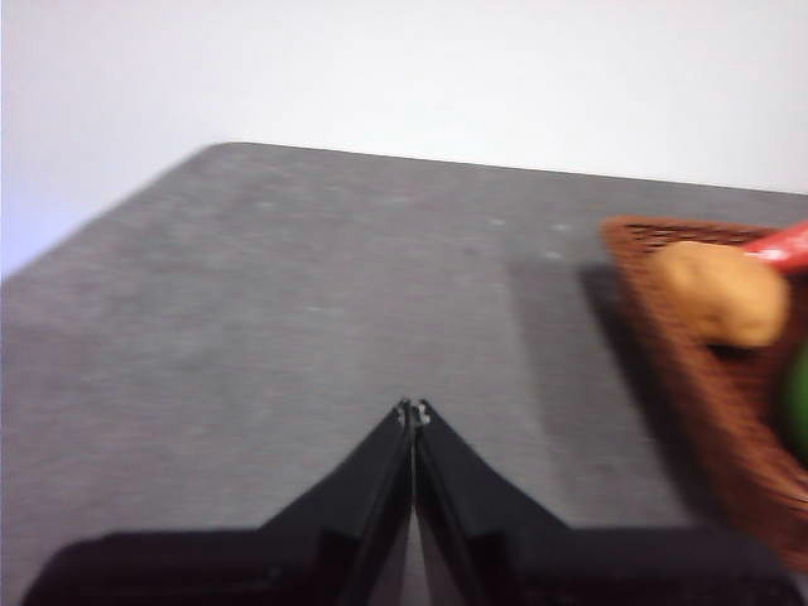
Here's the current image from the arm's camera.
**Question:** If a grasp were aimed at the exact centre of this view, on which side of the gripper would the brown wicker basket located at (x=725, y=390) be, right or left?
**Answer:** right

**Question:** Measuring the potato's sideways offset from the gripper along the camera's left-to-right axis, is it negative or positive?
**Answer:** positive

